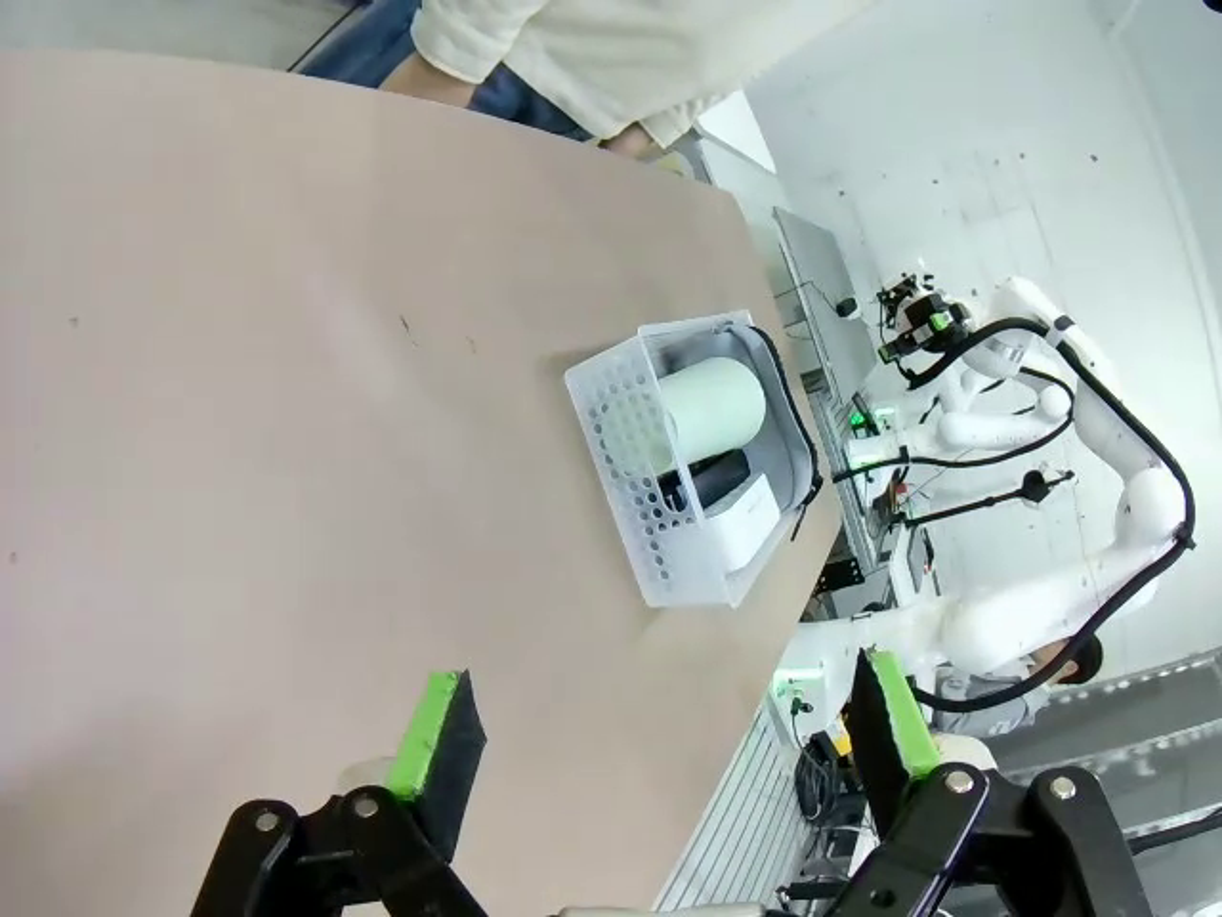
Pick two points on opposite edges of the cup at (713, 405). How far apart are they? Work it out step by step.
True size ≈ 7.6 cm
Opposite edges: (700, 363), (728, 450)
Size in the image = √((728 - 700)² + (450 - 363)²) = 91 px
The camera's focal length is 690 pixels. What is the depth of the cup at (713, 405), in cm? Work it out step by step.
Depth = focal length × true size / size in the image = 690 × 7.6 / 91 = 57.6 cm
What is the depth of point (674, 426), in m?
0.47
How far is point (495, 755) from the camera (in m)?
0.36
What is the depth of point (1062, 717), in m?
3.64
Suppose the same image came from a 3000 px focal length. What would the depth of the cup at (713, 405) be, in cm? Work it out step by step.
Depth = focal length × true size / size in the image = 3000 × 7.6 / 91 = 250.5 cm
